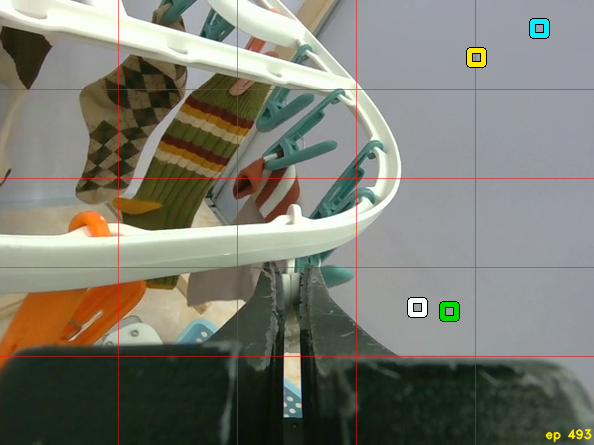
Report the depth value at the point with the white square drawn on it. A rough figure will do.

about 70 cm

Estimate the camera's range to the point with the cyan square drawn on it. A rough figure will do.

about 54 cm

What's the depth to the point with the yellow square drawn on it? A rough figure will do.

about 59 cm

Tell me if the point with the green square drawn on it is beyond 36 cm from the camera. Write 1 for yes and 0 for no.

1

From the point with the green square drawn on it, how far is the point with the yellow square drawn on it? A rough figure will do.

about 40 cm

